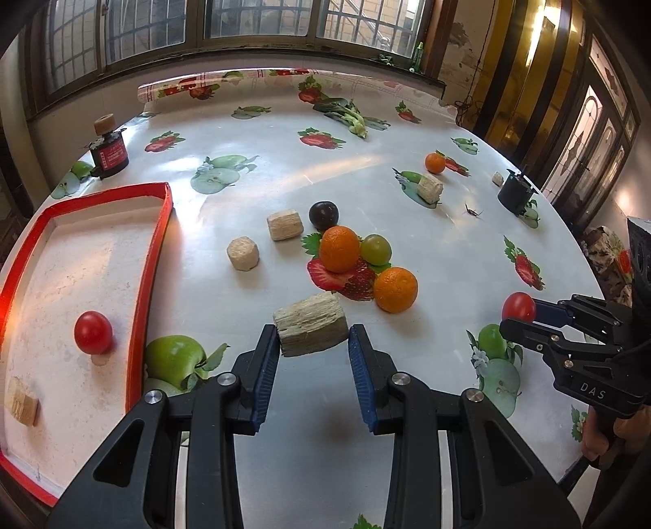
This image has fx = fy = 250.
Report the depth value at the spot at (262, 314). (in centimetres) approx. 17.5 cm
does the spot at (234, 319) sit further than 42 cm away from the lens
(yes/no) no
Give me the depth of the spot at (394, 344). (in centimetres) approx. 17.2 cm
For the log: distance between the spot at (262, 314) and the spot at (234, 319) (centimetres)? approx. 2.1 cm
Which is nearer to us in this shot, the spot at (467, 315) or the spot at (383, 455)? the spot at (383, 455)
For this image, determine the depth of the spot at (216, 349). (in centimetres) approx. 15.4 cm
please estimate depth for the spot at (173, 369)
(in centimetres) approx. 13.9 cm
